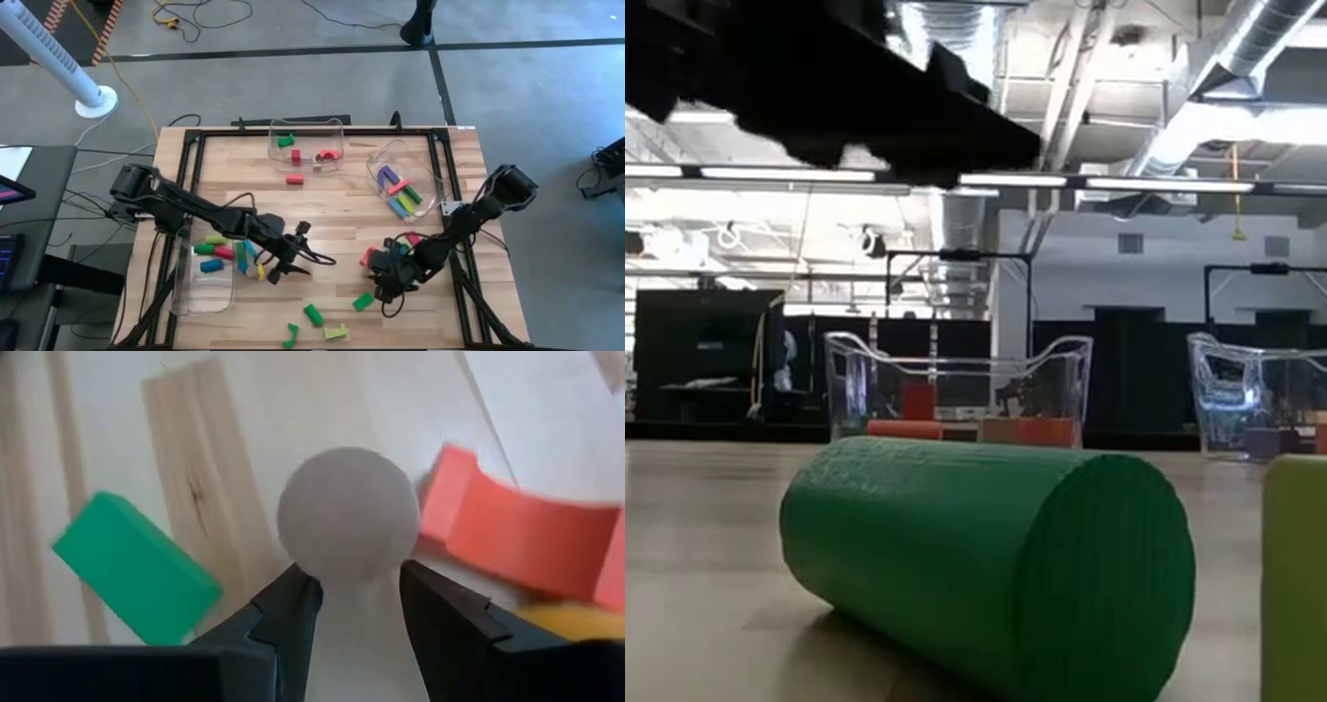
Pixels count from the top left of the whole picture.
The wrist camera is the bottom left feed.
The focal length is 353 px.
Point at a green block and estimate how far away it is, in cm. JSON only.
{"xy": [131, 567], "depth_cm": 12.6}
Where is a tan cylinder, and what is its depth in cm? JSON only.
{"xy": [346, 516], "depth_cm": 7.4}
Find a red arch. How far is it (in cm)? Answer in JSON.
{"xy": [535, 537], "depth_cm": 11.0}
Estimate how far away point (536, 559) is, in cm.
10.8
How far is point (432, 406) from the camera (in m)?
0.136
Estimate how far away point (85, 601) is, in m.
0.143
